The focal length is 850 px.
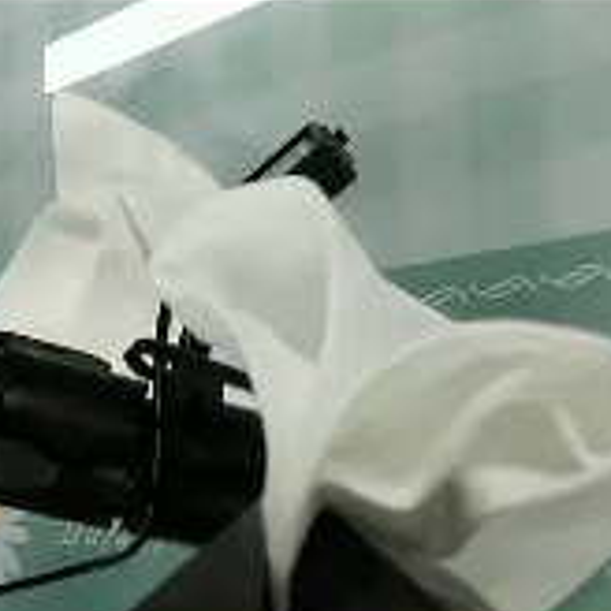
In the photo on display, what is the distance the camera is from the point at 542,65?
1.470 ft

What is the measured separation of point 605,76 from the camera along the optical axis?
1.409 ft

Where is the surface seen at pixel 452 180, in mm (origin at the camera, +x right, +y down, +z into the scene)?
(79, -67, 466)

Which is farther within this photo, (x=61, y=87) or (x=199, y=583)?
(x=61, y=87)

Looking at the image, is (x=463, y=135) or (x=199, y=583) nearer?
(x=199, y=583)

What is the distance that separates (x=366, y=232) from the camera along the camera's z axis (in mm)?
491

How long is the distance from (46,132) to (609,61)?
1.348ft

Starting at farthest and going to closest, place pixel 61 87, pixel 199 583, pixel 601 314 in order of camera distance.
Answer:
pixel 61 87 → pixel 601 314 → pixel 199 583

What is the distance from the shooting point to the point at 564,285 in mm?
424

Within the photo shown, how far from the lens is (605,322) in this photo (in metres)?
0.409

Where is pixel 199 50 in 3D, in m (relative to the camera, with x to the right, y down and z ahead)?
(-0.071, -0.170, 0.578)

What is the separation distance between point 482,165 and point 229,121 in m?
0.178

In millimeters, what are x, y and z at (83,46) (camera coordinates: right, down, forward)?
(-166, -194, 647)

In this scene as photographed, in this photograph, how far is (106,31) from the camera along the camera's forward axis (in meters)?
0.634

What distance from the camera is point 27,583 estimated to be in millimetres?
582

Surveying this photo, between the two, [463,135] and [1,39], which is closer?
[463,135]

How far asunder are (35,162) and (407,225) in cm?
32.5

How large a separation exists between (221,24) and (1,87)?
0.224 m

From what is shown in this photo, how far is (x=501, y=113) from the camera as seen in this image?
1.498ft

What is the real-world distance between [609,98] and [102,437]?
11.38 inches

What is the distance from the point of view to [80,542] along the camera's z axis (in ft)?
1.888

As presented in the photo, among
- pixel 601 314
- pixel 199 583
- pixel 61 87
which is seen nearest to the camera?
pixel 199 583

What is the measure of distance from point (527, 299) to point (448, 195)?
0.242 ft
